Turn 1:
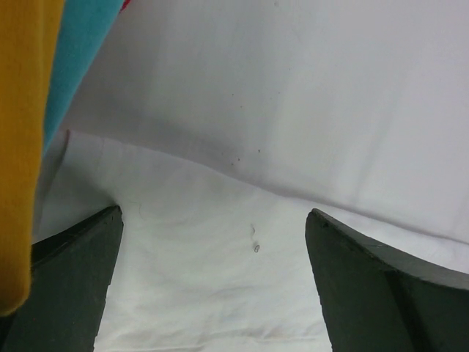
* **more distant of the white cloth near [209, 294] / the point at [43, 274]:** the white cloth near [209, 294]
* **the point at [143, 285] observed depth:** 16.8 cm
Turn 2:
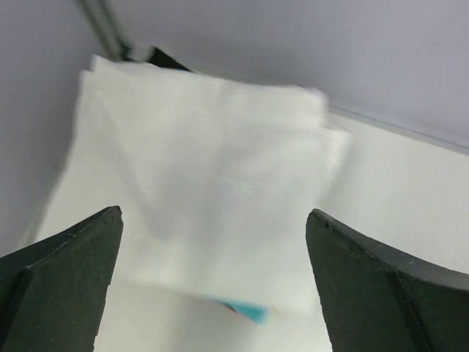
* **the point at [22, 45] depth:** 32.6 cm
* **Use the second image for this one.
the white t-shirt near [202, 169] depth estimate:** 31.7 cm
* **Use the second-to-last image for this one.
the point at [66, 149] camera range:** 13.2 cm
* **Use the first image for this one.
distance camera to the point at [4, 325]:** 6.4 cm
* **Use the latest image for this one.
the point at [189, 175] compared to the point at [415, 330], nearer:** the point at [415, 330]
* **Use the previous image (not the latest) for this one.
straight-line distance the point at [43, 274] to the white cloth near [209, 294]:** 12.8 cm
